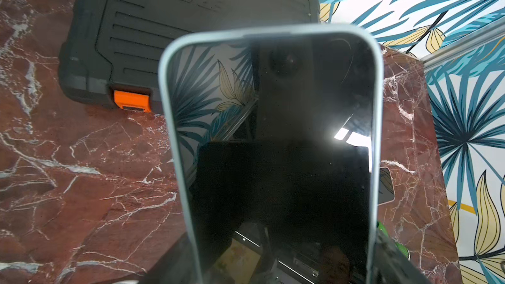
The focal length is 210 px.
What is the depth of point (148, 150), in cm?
31.5
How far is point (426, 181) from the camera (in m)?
0.58
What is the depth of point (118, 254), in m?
0.27
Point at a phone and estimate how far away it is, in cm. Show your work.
Pixel: (238, 137)
Opposite edges: (174, 166), (378, 166)
Apparent size = 378 - 174 = 204 px
True size ≈ 7.4 cm
Distance from the camera = focal length × true size / apparent size = 210 × 7.4 / 204 = 7.6 cm
